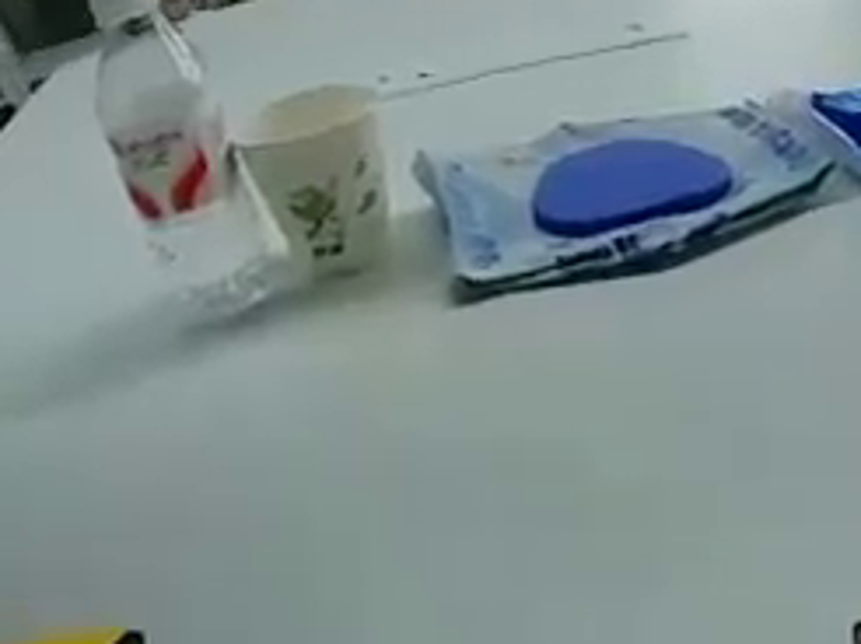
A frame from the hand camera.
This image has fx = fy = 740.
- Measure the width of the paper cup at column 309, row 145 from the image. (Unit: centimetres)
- 6.0 centimetres
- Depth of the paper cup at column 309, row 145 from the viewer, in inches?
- 12.7 inches
